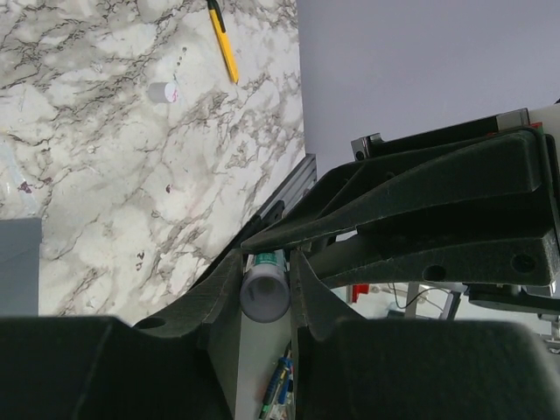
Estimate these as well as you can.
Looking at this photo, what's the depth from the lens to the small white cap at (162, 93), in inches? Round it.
13 inches.
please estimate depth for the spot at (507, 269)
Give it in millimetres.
136 millimetres.
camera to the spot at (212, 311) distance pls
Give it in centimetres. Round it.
8 centimetres.
